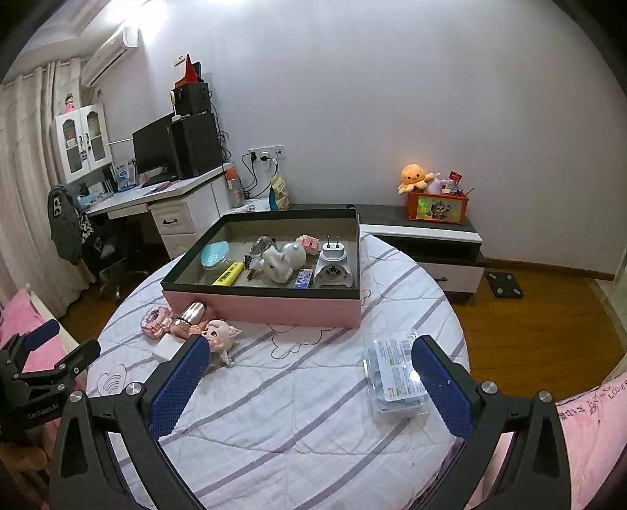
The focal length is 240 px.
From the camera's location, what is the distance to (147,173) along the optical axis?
5.320ft

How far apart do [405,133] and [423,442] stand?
4.639 feet

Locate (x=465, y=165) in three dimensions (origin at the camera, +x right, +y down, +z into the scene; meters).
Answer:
(0.935, -0.616, 1.127)

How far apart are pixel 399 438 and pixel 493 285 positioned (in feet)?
5.172

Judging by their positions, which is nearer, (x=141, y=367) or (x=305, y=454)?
(x=305, y=454)

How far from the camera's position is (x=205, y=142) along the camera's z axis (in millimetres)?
1224

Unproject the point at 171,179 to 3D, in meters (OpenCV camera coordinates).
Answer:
(-0.888, -0.577, 1.304)

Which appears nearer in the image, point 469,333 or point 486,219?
point 469,333

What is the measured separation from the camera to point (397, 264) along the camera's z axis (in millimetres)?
380

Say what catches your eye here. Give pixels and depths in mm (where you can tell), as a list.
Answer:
- clear plastic packet (396,377)
- orange plush octopus (415,177): 1105 mm
- orange box (437,208): 1127 mm
- low dark-topped cabinet (423,232): 1098 mm

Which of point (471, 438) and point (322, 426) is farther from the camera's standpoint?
point (322, 426)

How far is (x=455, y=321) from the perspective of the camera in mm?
270

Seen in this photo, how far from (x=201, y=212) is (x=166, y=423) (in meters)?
1.349

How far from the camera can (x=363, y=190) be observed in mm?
1398

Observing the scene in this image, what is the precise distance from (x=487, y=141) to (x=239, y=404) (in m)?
1.641

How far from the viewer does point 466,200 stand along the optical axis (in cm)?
104.5

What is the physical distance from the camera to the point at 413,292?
1.058 ft

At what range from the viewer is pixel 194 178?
3.977ft
